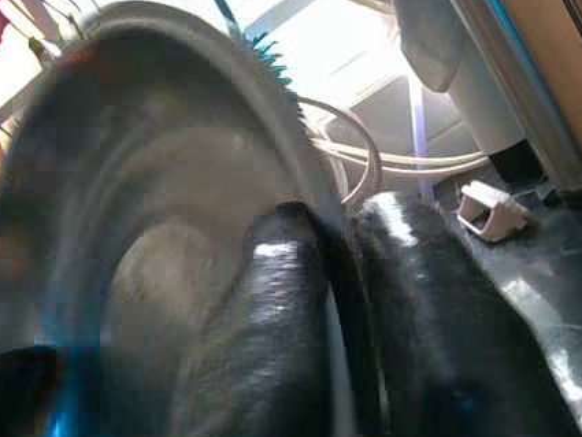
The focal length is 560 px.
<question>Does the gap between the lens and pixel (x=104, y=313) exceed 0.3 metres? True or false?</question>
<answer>false</answer>
